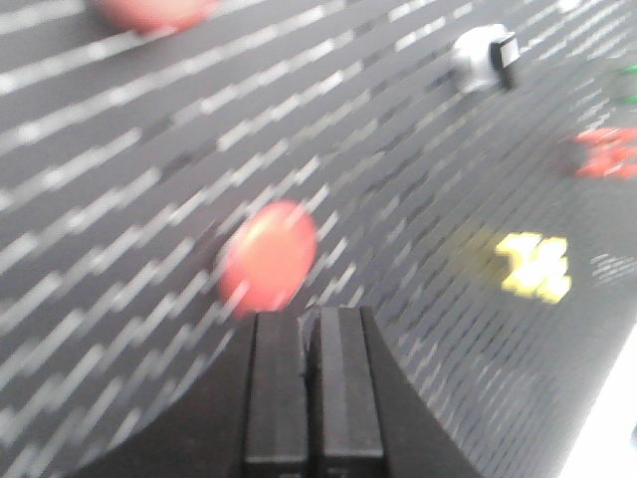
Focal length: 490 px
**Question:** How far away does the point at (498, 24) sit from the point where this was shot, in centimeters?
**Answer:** 34.4

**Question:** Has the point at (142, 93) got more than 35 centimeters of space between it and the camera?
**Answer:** no

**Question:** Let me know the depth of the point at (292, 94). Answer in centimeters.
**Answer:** 22.8

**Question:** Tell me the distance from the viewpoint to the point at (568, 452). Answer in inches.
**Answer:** 20.7

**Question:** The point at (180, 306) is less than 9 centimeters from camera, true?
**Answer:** no

